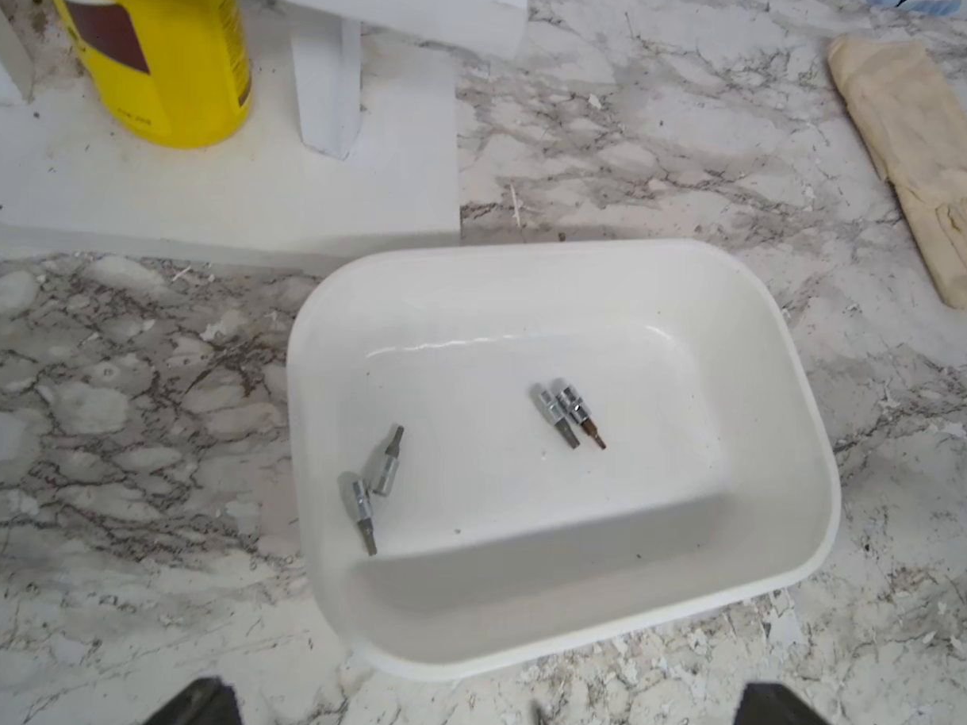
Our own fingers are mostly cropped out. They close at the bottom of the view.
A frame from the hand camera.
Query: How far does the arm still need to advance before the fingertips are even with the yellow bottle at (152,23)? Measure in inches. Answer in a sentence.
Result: The yellow bottle at (152,23) lies ahead of the gripper tips, along the gripper axis, by 7.5in.
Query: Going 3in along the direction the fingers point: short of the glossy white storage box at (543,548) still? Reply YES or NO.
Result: YES
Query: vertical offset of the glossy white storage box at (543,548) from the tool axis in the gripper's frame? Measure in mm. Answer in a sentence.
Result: The up/down offset of the glossy white storage box at (543,548) from the tool axis, in gripper coordinates, is 98mm down.
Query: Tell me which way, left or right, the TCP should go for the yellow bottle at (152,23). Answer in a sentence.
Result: From the hand's current position, the yellow bottle at (152,23) is to the left.
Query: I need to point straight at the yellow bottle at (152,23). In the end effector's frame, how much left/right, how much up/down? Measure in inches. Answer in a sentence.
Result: To line the gripper up with the yellow bottle at (152,23) in its own frame, it should move 5.2in left and 4.7in up.
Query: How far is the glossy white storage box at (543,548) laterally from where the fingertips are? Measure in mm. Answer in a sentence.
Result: The side-to-side move that centers the gripper on the glossy white storage box at (543,548) is 31mm right.
